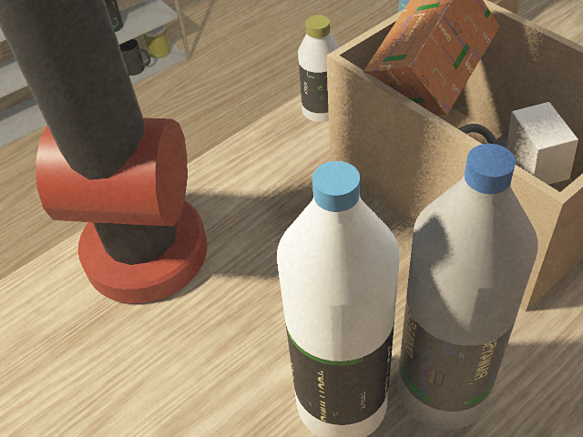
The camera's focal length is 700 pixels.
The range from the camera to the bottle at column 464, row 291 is 479 millimetres.
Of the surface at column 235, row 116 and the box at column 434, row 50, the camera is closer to the box at column 434, row 50.
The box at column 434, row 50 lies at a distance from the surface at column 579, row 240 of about 245 millimetres.
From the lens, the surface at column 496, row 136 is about 893 millimetres away.
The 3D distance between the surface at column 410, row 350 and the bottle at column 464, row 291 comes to 126 millimetres.
